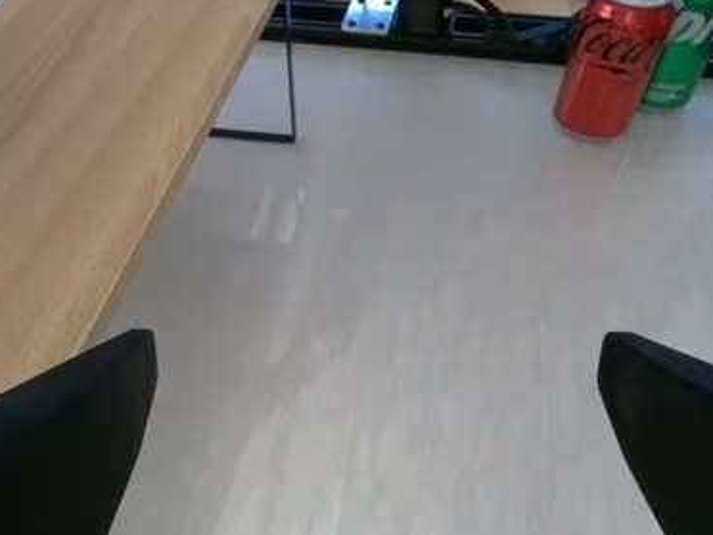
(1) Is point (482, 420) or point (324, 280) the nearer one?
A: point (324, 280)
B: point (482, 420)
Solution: B
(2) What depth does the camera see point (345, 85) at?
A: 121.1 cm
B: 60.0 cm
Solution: B
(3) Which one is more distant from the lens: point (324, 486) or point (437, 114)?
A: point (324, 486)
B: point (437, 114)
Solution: B
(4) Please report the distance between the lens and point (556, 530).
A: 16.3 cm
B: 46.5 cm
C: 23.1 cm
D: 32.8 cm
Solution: D
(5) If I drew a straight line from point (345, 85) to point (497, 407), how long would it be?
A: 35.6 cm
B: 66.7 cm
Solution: A
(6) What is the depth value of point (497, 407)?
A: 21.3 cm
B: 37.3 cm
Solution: B
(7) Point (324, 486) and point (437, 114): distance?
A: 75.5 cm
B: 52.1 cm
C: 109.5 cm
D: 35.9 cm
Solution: D
